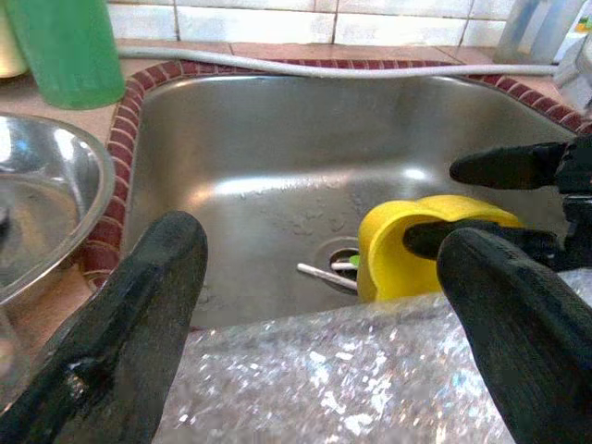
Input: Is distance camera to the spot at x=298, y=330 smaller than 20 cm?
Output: Yes.
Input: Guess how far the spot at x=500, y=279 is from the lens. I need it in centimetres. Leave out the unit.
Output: 7.7
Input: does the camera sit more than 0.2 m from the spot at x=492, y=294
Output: No.
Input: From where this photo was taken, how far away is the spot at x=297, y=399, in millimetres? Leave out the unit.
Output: 110
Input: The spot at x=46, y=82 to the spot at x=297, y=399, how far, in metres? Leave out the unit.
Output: 0.278
